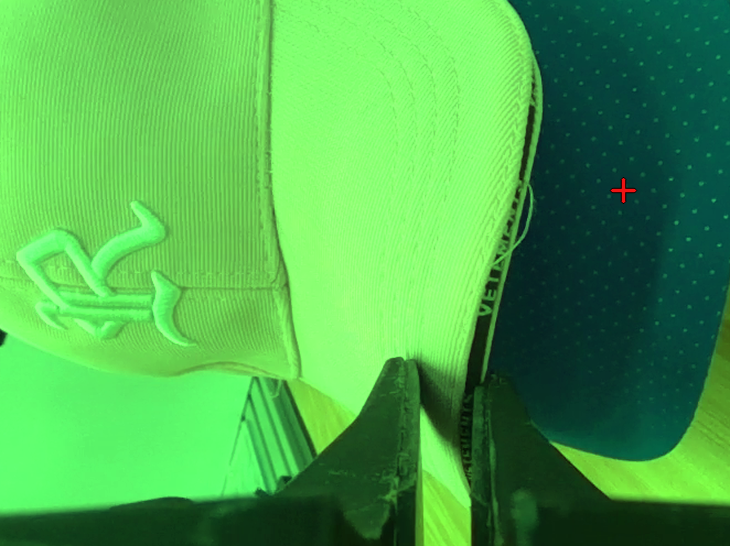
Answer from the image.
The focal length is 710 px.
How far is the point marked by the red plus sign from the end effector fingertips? approximately 5.2 cm
